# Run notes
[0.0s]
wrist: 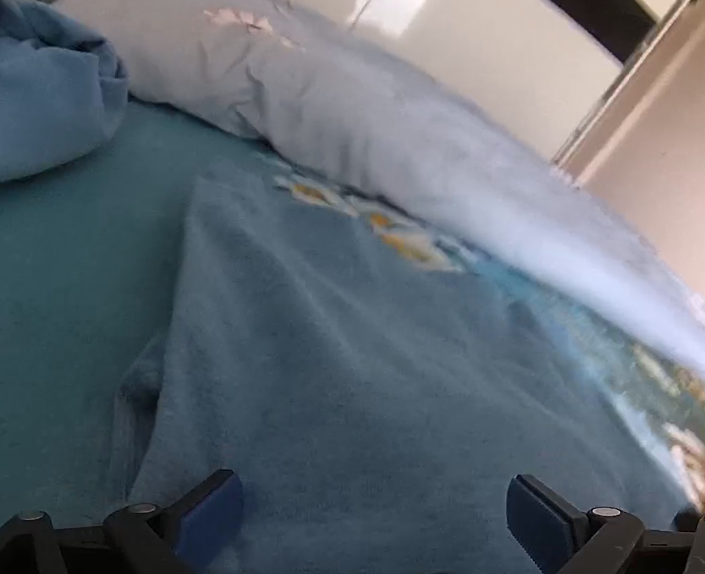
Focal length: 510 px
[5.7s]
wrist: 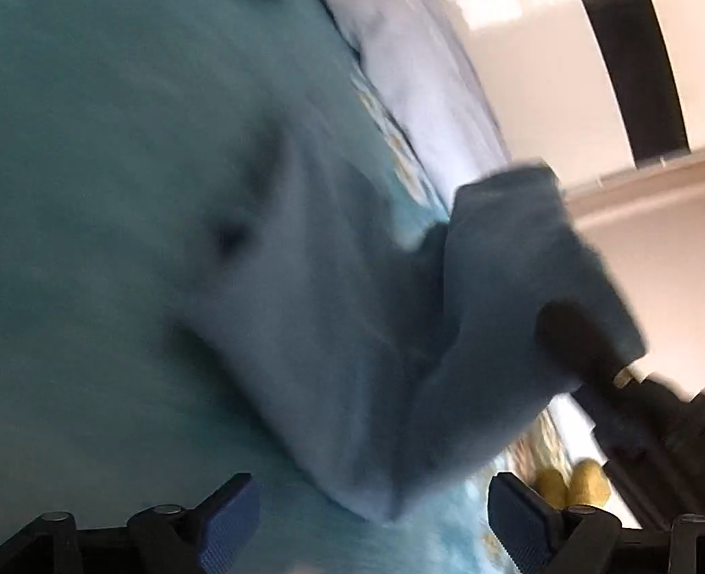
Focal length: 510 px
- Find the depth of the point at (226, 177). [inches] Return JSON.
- {"result_in": 8.8}
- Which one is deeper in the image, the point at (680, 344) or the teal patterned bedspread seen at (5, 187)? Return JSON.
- {"result": "point at (680, 344)"}
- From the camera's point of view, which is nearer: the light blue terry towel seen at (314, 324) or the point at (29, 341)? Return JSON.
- {"result": "point at (29, 341)"}
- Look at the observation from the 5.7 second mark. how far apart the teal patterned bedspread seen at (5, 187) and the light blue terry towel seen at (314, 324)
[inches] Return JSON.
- {"result_in": 5.8}
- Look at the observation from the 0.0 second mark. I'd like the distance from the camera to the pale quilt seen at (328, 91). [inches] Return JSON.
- {"result_in": 16.5}
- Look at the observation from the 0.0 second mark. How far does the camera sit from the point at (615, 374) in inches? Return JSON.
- {"result_in": 17.3}
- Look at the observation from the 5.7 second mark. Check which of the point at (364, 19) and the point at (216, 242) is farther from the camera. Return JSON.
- {"result": "point at (364, 19)"}
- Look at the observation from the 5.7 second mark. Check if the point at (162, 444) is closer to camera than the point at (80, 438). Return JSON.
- {"result": false}
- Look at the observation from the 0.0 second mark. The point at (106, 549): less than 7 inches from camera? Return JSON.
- {"result": true}
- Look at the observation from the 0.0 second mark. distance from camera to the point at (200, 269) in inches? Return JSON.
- {"result_in": 8.0}
